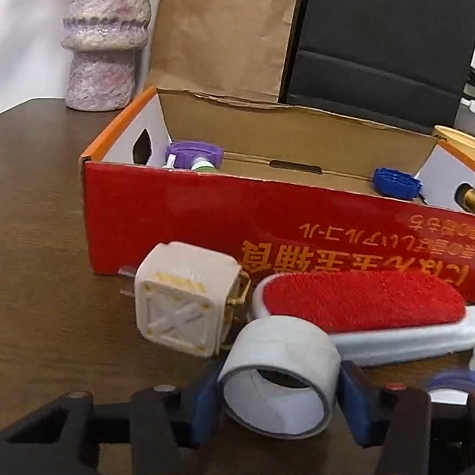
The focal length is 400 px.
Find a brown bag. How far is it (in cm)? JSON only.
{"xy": [225, 6], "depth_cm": 47.2}
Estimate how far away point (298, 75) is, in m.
0.494
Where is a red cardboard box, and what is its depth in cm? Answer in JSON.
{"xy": [291, 200], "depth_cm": 20.1}
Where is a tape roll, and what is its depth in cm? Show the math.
Pixel: (261, 382)
Edge pixels: (223, 365), (335, 386)
Size in the image = sqrt((335 - 223)**2 + (386 - 365)**2) = 114 px
Physical size ~ 3.8 cm
Distance = focal length * physical size / size in the image = 400 * 3.8 / 114 = 13.3 cm
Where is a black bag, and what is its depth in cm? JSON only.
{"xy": [389, 19], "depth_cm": 45.0}
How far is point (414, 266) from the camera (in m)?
0.240
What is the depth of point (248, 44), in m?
0.495
